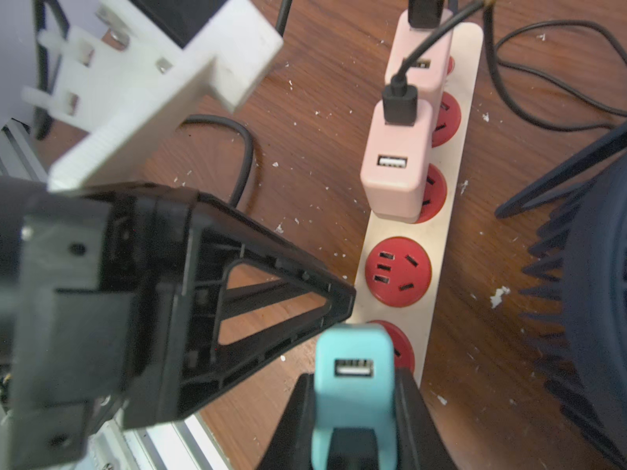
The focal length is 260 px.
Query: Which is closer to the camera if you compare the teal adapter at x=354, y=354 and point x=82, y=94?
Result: The closer one is the teal adapter at x=354, y=354.
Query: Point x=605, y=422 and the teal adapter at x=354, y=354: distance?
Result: 7 centimetres or so.
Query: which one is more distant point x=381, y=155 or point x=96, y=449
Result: Looks like point x=96, y=449.
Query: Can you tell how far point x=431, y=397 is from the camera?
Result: Maybe 14 centimetres.
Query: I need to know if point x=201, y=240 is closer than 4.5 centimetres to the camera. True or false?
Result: false
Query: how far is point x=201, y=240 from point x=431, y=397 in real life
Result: Around 15 centimetres, point to point.
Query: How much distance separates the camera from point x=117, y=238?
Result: Point x=117, y=238 sits about 8 centimetres away.
